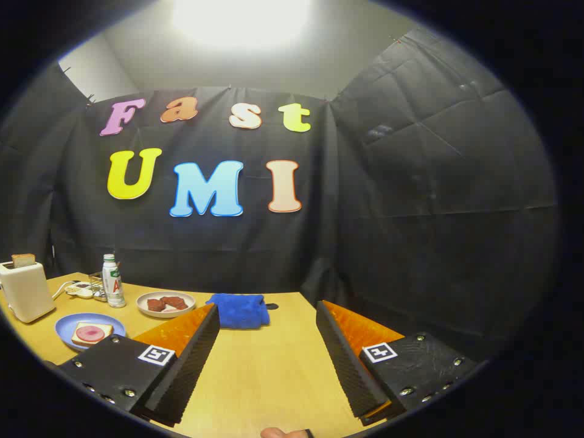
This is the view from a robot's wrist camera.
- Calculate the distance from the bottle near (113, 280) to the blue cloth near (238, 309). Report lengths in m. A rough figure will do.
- 0.42m
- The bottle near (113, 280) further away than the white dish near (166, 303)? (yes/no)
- No
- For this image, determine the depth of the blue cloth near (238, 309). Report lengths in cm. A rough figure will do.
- 45cm
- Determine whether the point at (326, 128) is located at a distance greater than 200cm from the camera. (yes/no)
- No
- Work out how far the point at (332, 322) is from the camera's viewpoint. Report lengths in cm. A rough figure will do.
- 11cm
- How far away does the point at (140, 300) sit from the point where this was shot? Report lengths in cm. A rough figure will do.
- 47cm
